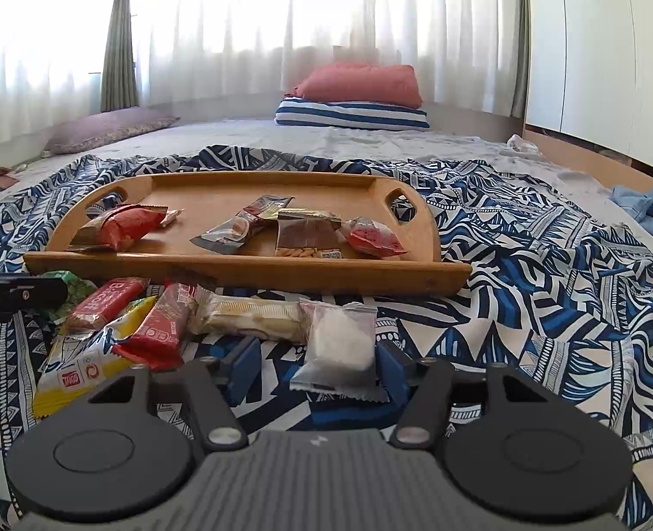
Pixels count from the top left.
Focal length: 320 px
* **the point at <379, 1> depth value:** 125 cm
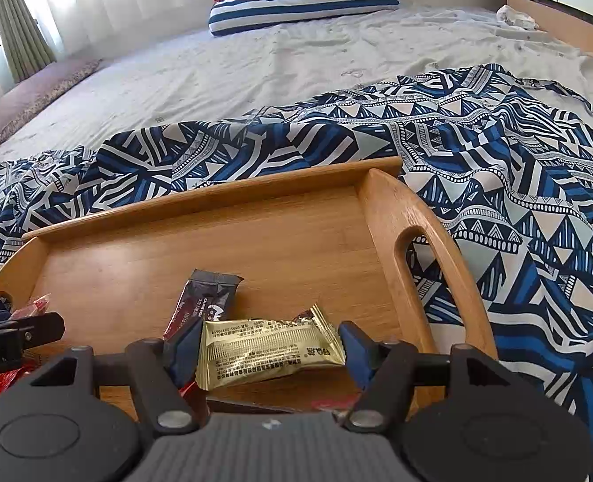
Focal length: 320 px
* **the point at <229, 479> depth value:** 4 cm
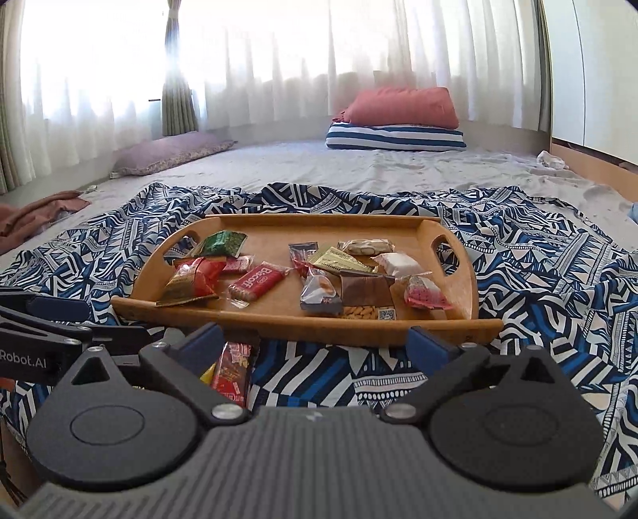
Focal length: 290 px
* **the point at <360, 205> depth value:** 52 cm
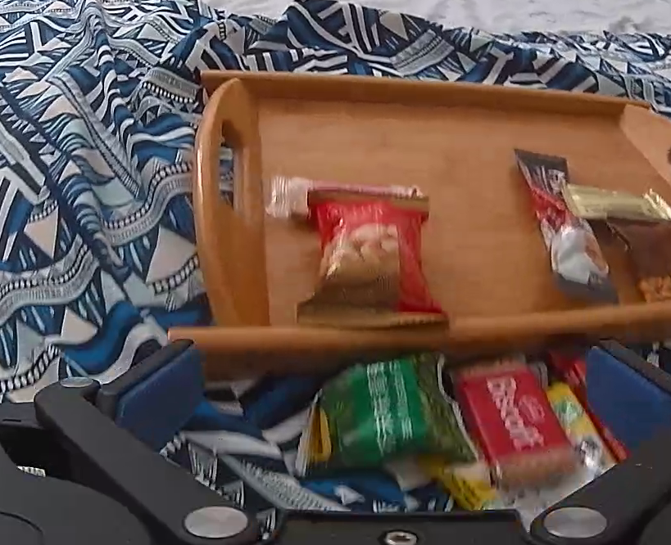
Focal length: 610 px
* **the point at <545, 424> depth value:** 23 cm
